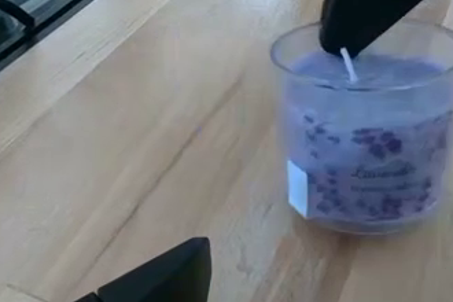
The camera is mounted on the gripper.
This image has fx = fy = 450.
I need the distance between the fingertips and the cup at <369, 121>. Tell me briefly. I'd put it at 33 millimetres.
